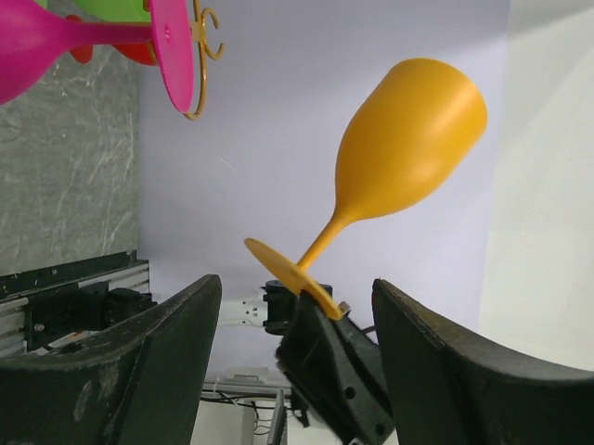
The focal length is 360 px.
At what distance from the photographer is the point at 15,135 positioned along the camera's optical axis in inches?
19.23

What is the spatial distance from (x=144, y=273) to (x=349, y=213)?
0.771 meters

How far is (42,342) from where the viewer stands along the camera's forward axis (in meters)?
0.537

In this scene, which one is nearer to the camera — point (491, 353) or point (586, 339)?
point (491, 353)

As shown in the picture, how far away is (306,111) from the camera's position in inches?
34.02

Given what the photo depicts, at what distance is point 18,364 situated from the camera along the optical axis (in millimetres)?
43

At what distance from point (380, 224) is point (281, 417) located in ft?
1.542

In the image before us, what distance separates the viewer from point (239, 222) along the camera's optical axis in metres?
0.883

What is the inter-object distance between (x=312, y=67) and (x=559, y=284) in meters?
0.765

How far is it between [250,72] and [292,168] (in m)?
0.252

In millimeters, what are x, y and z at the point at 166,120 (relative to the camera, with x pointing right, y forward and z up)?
(-315, 877, 253)

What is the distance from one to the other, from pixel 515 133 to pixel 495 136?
0.146ft

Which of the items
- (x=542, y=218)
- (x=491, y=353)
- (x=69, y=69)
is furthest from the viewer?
(x=542, y=218)

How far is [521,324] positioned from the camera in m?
0.840

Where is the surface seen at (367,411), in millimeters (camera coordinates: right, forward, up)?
(49, 249, -129)

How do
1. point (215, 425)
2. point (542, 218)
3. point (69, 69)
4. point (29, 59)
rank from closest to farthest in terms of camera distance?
point (29, 59) < point (69, 69) < point (542, 218) < point (215, 425)

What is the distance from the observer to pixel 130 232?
2.672 feet

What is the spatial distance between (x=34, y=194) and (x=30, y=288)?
5.51 inches

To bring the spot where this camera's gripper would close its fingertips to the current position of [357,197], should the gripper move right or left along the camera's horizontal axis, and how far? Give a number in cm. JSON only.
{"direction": "right", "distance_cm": 3.7}

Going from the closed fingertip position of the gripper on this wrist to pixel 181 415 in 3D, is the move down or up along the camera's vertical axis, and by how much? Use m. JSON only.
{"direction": "down", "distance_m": 0.028}

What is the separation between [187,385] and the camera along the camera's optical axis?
0.092m

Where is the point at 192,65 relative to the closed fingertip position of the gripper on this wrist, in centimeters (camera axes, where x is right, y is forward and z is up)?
(-6.1, 5.8, 11.1)

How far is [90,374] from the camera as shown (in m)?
0.054

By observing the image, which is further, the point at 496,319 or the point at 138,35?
the point at 496,319

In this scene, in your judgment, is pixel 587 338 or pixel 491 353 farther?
pixel 587 338

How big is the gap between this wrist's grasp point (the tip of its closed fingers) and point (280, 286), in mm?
518

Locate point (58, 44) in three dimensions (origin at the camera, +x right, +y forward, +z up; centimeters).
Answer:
(-11.0, 16.6, 8.4)
